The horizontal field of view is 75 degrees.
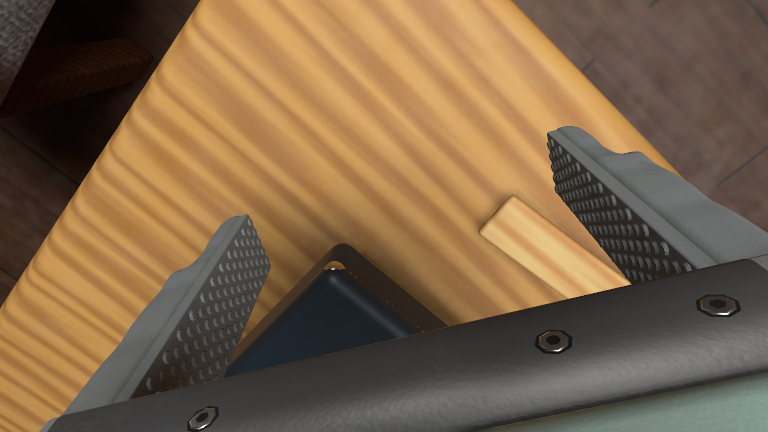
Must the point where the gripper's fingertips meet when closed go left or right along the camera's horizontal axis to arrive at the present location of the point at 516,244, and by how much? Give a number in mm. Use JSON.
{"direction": "right", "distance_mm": 88}

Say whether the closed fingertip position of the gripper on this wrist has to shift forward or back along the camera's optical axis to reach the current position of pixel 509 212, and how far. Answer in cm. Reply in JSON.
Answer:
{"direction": "forward", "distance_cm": 16.3}

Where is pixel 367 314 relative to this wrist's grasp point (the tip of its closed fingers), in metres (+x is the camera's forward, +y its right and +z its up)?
(0.127, -0.016, -0.066)

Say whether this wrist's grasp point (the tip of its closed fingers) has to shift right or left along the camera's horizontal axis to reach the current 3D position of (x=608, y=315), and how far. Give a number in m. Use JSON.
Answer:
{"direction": "right", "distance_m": 0.024}

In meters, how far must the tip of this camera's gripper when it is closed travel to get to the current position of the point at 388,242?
0.191

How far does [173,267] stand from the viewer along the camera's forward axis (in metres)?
0.402

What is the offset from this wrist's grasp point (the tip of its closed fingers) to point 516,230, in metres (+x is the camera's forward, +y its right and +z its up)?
(0.168, 0.087, -0.015)

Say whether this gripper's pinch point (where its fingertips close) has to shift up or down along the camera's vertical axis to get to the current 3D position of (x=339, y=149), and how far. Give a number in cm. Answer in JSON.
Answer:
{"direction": "up", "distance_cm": 4.2}

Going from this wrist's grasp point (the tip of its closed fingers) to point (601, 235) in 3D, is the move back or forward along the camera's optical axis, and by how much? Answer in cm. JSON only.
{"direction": "back", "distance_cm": 4.5}

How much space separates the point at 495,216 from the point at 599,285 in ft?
0.308

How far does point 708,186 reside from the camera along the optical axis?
112.0cm

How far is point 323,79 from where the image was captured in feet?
1.087

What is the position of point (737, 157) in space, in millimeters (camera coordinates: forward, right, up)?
(1089, 766, 127)

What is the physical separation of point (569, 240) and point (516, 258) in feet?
0.126

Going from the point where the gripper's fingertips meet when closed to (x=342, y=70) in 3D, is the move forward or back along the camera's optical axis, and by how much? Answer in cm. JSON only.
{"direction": "forward", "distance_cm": 14.2}

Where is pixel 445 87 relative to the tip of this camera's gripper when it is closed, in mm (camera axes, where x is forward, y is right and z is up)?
(140, 34, 79)

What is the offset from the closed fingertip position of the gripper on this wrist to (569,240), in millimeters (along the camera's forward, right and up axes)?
(167, 124, -22)

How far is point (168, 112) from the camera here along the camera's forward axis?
0.350m

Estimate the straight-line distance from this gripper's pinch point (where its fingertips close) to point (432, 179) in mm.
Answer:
170

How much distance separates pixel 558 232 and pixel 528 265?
1.27 inches
